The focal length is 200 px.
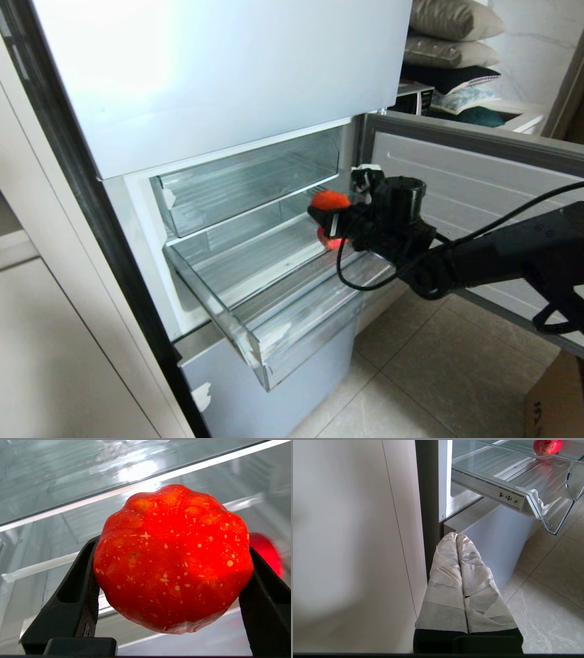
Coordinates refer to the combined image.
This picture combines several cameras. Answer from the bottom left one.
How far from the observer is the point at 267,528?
0.331 m

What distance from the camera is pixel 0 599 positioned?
0.334 meters

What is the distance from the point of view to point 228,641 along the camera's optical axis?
0.462 m

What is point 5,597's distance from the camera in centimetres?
33.8

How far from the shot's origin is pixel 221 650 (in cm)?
49.2

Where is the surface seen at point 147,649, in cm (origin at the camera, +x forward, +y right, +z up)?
(39.9, 0.4, -19.7)

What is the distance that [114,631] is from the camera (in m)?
0.349

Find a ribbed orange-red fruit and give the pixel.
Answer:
(173, 559)

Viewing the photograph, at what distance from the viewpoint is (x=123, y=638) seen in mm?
343

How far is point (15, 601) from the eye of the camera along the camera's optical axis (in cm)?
34.7

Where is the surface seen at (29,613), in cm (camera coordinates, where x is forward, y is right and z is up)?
(34.7, -19.6, -10.9)
